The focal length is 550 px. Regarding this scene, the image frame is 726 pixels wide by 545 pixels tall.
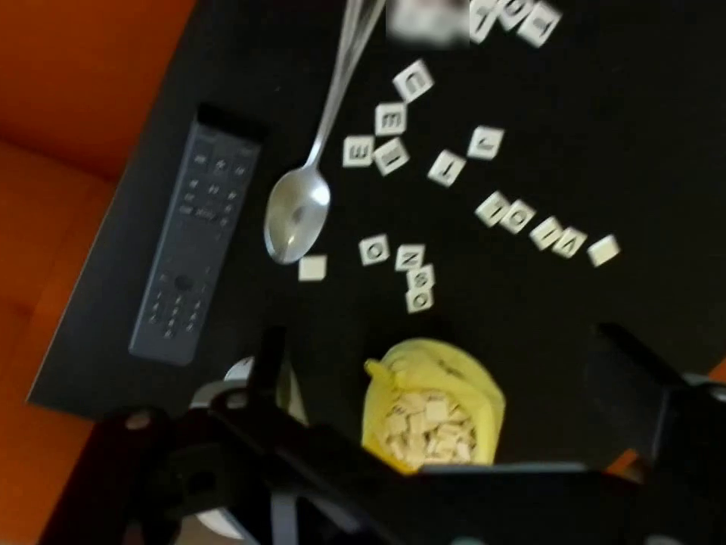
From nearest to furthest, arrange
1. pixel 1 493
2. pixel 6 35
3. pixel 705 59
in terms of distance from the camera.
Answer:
pixel 705 59, pixel 1 493, pixel 6 35

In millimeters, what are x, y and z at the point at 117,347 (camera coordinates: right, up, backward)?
(-192, -58, -425)

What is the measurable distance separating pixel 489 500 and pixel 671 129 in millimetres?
397

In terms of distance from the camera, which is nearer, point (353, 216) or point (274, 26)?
point (274, 26)

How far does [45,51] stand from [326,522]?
2.194ft

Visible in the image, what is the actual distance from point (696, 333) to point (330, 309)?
13.07 inches

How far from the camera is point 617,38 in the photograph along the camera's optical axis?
36.8 cm

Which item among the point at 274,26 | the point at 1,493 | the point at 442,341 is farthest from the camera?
the point at 1,493

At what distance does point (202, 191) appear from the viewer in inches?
14.13

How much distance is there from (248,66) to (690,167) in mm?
327

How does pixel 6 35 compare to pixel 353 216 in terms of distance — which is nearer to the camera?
pixel 353 216

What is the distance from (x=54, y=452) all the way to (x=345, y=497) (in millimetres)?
571

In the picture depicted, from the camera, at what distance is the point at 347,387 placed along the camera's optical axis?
0.478 m

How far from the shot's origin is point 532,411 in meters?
0.526

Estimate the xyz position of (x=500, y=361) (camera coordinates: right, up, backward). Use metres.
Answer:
(0.119, -0.078, -0.489)

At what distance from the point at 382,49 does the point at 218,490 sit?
299 mm

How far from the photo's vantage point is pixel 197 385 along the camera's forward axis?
455mm

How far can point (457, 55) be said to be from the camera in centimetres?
35.6

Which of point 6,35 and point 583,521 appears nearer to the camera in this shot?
point 583,521

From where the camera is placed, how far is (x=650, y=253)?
457 millimetres

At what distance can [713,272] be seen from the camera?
0.478 meters

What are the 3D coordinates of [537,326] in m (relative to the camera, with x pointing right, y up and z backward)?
(0.146, -0.046, -0.476)

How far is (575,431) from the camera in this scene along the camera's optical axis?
0.550 meters
